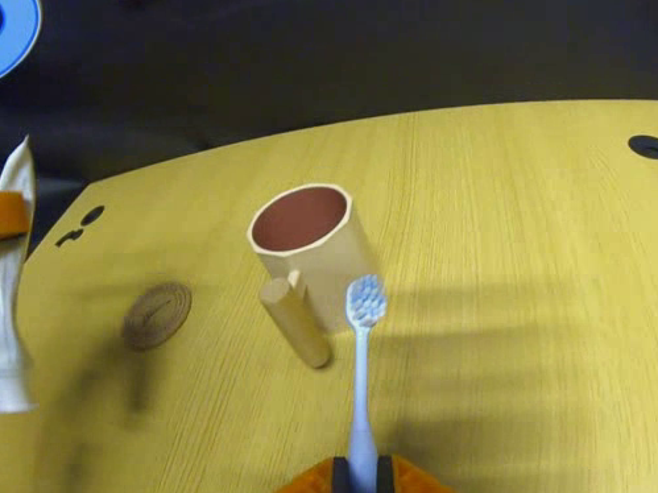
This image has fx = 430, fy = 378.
- Going by depth from the camera, is pixel 537,385 the nearer one relative to pixel 401,92? Return JSON.
- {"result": true}
- i need the depth for pixel 236,0
Report lengths in centimetres. Roughly is fine. Return JSON.
- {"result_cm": 41}
- Could you tell me how far apart pixel 408,11 and pixel 537,385 really are? Report lengths in centimetres. Roughly is fine. Return JSON.
- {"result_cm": 45}
- What's the 3D distance pixel 521,94 to pixel 401,92? Report lengths in centimetres. Roughly is fine. Return JSON.
- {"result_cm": 16}
- Estimate how far from the lens pixel 255,114 is. Report lengths in centimetres. Roughly is fine. Return JSON.
- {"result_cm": 59}
- Judging from the image, how far is pixel 153,19 from pixel 236,0? Report lengths in centimetres. Roughly is fine. Return JSON.
- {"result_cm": 11}
